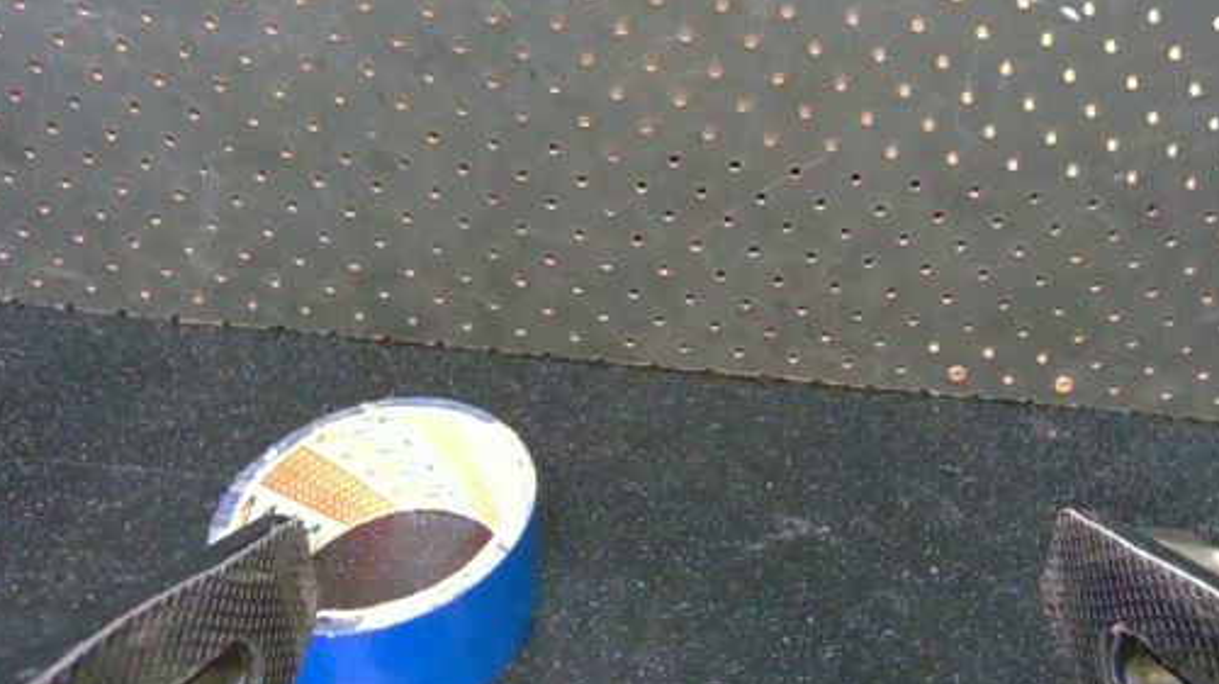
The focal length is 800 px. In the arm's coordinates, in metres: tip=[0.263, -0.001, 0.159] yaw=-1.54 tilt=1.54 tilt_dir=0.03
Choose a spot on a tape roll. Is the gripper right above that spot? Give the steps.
Tape roll: pixel (383, 534)
Going straight down, the gripper lands: below the picture
Gap right in the picture ≈ -0.096 m
Gap up in the picture ≈ 0.127 m
Picture right, in the arm's axes = (cos(yaw), sin(yaw)) = (cos(-1.54), sin(-1.54)) = (0.031, -1.000)
Picture up, in the arm's axes = (-sin(yaw), cos(yaw)) = (1.000, 0.031)
Move = gap right * picture right + gap up * picture up = -0.096 * (0.031, -1.000) + 0.127 * (1.000, 0.031) = (0.124, 0.100) m
Target = tip + move = (0.263, -0.001) + (0.124, 0.100) = (0.387, 0.099) m
Length of the move = sqrt(0.124^2 + 0.100^2) = 0.159 m
Lined up (within 0.02 m)? 0.159 >= 0.02, so no
